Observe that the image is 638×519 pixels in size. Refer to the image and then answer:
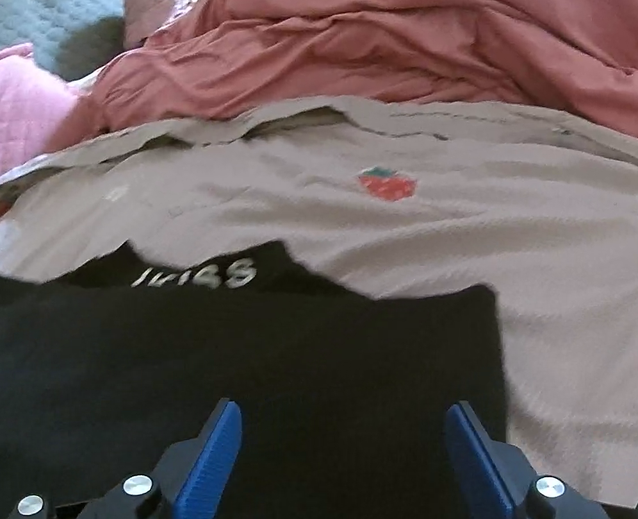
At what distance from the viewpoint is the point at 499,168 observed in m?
0.35

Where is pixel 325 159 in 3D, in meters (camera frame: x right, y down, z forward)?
(0.006, -0.102, 0.393)

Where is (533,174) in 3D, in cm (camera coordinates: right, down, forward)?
(20.6, -8.9, 33.6)

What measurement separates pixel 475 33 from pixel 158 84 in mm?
463

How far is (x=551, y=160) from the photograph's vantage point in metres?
0.34

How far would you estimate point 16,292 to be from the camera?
27.1 centimetres

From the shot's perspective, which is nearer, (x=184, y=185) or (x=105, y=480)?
(x=105, y=480)

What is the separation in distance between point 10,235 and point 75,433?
0.40 meters

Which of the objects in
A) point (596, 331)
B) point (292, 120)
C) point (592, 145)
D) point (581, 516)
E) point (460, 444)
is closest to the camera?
point (581, 516)

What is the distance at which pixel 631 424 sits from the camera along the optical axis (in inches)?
5.58

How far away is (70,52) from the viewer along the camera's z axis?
84.2cm

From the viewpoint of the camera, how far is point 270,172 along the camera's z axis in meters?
0.39

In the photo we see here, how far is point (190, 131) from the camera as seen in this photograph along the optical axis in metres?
0.50

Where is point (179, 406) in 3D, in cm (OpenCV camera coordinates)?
(-7.2, 7.2, 18.0)

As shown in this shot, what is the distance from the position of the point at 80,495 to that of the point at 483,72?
58.9 cm

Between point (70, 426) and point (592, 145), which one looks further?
point (592, 145)

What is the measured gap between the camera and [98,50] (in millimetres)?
930

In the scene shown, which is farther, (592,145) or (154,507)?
(592,145)

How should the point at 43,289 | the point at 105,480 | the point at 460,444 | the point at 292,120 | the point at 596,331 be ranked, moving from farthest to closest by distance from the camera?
the point at 292,120 > the point at 43,289 > the point at 596,331 > the point at 105,480 > the point at 460,444

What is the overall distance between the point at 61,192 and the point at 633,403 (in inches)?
24.92

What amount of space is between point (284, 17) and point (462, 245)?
43.9cm

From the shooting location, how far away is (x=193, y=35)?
0.61 m

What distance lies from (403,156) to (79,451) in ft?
1.24
